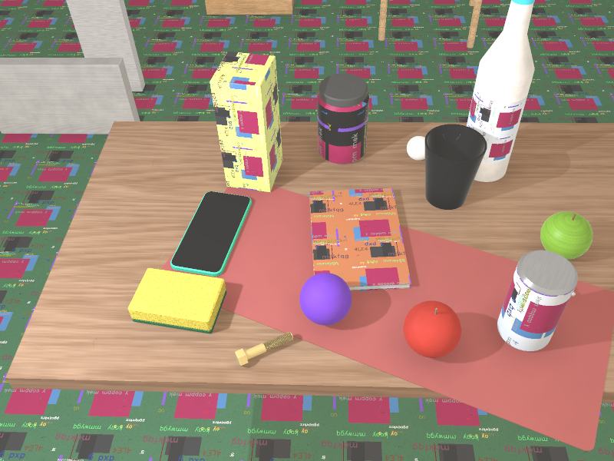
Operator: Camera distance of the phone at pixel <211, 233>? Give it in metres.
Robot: 0.895 m
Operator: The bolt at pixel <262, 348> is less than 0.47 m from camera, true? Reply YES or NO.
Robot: NO
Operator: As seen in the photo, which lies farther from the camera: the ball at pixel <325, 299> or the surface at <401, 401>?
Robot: the surface at <401, 401>
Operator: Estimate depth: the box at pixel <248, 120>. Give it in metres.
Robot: 0.869 m
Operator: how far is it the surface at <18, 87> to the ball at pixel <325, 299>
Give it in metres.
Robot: 1.798 m
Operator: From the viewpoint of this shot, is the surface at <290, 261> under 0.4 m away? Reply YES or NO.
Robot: NO
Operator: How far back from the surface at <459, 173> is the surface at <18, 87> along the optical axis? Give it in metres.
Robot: 1.244 m
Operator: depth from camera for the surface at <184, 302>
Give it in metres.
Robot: 0.785 m
